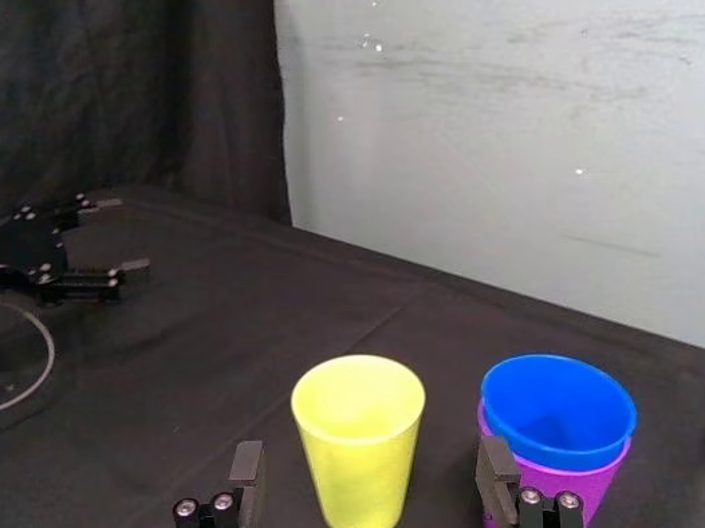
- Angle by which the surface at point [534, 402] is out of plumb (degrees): 6°
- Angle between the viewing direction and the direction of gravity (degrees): 63°
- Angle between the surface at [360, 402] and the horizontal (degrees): 82°
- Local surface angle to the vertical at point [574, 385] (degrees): 6°
